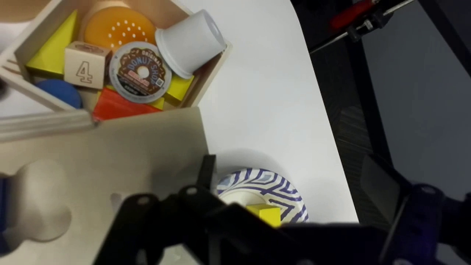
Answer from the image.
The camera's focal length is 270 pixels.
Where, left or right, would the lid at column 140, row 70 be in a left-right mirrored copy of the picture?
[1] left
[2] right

[2]

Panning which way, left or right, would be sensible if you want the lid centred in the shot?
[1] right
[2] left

[2]

